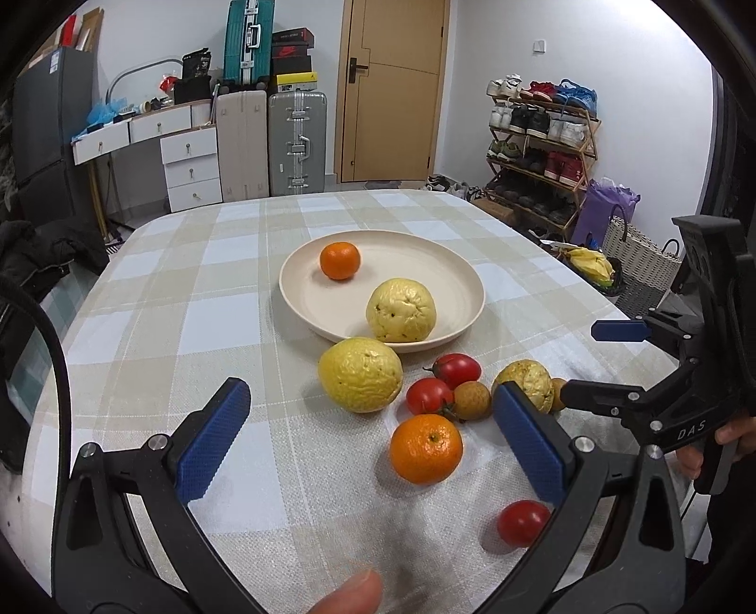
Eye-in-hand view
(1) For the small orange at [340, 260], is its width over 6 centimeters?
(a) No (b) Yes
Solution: a
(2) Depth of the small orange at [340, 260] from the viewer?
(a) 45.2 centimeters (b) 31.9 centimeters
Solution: b
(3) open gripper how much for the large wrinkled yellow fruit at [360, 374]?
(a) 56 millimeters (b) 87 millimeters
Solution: a
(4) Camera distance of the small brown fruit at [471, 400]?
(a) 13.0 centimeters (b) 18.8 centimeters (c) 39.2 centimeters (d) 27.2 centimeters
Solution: b
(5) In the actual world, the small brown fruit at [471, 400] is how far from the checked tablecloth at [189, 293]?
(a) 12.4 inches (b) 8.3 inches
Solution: a
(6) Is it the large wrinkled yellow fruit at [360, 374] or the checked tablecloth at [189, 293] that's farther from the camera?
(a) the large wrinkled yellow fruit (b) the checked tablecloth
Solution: b
